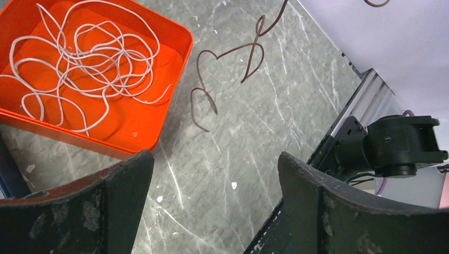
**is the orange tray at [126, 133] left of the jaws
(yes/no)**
yes

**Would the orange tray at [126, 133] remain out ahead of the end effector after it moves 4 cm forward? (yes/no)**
yes

